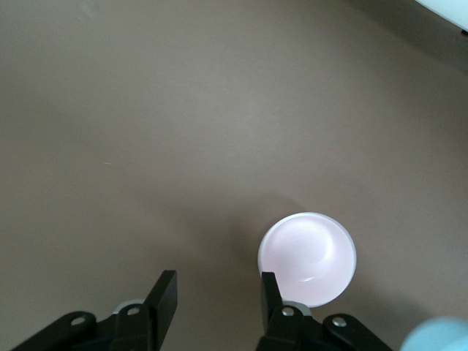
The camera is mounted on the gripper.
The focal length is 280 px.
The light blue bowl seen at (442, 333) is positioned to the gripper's right.
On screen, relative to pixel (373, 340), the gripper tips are higher.
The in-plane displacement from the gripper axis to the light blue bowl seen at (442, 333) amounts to 30.1 cm to the right and 17.5 cm down.
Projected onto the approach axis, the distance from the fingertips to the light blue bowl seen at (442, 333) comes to 21.9 cm.
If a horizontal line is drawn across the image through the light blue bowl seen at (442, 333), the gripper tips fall above it.
